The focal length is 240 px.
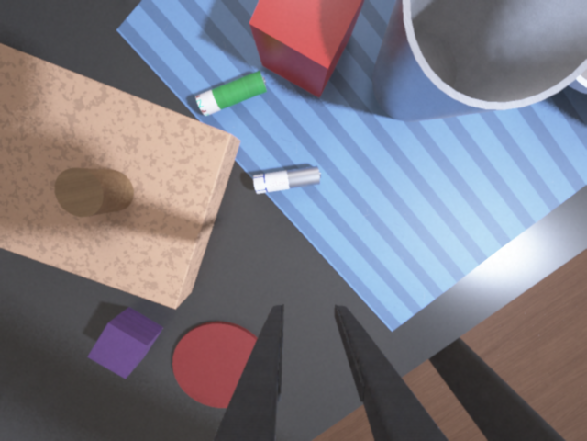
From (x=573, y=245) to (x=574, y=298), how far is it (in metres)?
1.110

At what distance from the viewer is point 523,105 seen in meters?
0.103

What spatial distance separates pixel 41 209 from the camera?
6.65 inches

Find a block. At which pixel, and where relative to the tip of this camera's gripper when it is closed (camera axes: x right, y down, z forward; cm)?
[304, 38], offset (-0.2, -14.2, 1.9)

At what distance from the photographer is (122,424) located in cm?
23.6

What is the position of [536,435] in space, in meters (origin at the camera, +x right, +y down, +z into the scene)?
(0.341, 0.301, 0.334)

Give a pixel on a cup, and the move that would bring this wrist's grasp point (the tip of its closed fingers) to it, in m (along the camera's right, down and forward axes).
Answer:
(477,55), offset (0.114, -0.150, 0.045)

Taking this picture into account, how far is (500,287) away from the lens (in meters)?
0.206

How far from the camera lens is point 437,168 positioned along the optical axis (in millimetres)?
189

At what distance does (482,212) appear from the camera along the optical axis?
0.637ft

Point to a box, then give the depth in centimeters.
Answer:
[121, 140], 16.0 centimeters

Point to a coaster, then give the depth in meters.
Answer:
(212,361), 0.218 meters

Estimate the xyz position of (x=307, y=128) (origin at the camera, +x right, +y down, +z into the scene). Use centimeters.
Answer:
(1.1, -7.2, 18.5)

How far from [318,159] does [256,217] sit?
6.9 centimetres

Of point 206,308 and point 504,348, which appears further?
point 504,348

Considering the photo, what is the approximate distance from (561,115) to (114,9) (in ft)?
1.127

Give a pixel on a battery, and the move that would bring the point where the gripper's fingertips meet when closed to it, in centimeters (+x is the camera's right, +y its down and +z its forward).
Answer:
[287, 179], offset (-1.2, -7.2, 6.6)

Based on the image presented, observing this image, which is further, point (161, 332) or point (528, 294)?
point (528, 294)

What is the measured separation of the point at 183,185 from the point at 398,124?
0.544 feet

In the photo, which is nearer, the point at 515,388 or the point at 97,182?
the point at 97,182

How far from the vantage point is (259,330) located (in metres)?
0.216

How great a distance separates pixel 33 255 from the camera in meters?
0.175

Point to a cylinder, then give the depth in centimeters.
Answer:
(93,191), 13.9 centimeters
